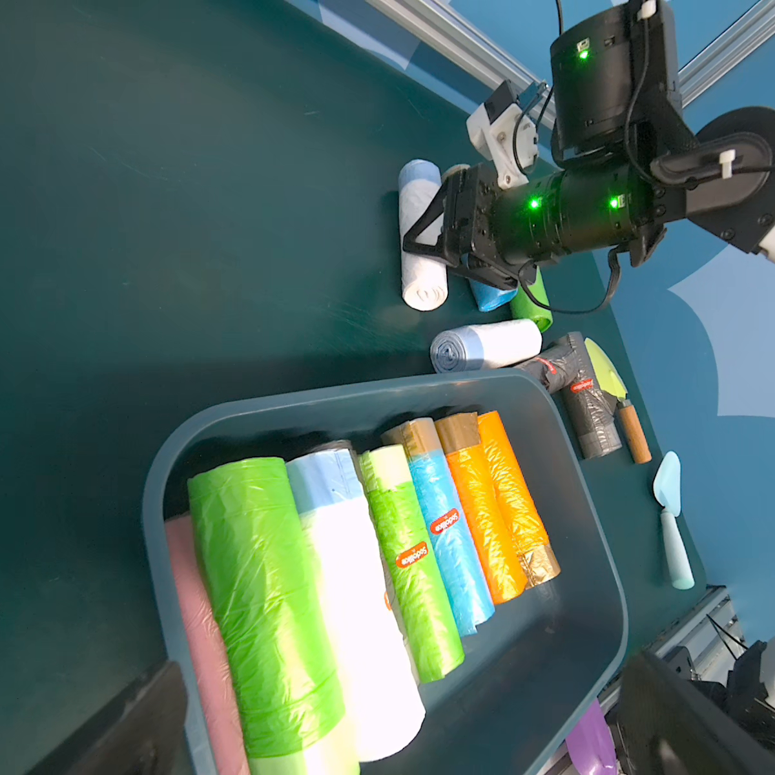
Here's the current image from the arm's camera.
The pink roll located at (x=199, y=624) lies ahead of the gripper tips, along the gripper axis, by 8.0 centimeters.
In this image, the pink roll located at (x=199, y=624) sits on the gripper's left.
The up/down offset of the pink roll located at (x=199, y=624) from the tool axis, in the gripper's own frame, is 8.6 centimeters down.
